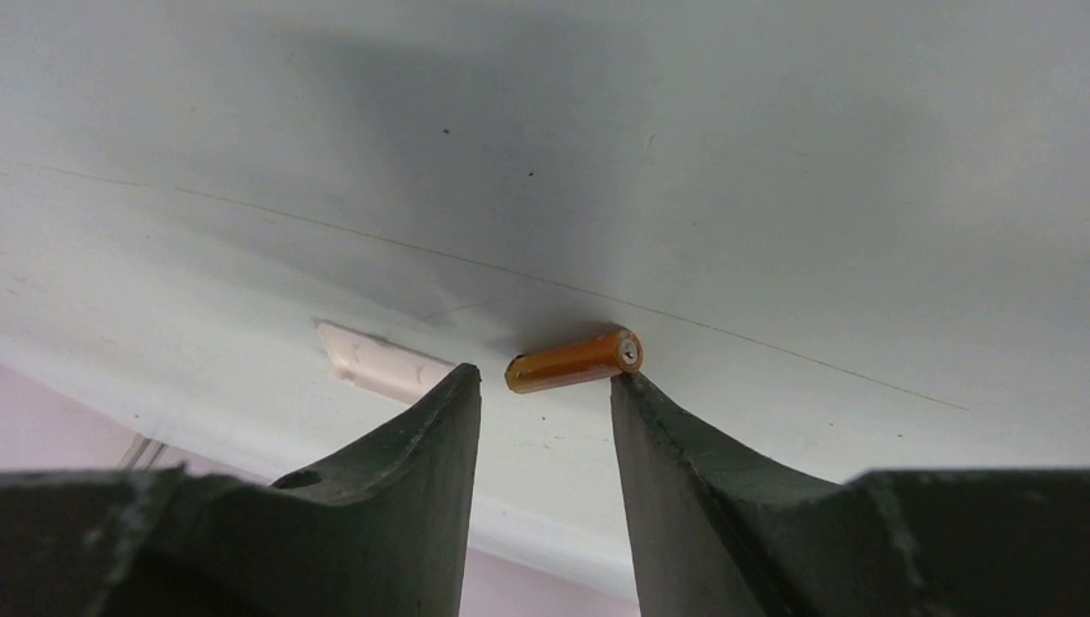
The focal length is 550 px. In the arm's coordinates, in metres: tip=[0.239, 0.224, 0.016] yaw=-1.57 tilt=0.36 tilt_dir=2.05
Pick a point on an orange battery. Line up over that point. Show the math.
Orange battery: pixel (607, 356)
Where the gripper would land: (547, 374)
Error right in the picture ≈ 0.015 m
Error up in the picture ≈ 0.020 m
Picture right, in the arm's axes = (cos(yaw), sin(yaw)) = (cos(-1.57), sin(-1.57)) = (0.001, -1.000)
Picture up, in the arm's axes = (-sin(yaw), cos(yaw)) = (1.000, 0.001)
Move = error right · picture right + error up · picture up = 0.015 · (0.001, -1.000) + 0.020 · (1.000, 0.001) = (0.020, -0.015) m
Goal = tip + move = (0.239, 0.224) + (0.020, -0.015) = (0.259, 0.209) m
Length of the move = √(0.020² + (-0.015)²) = 0.025 m
Lined up before the move (within 0.02 m)? 0.025 ≥ 0.02, so no
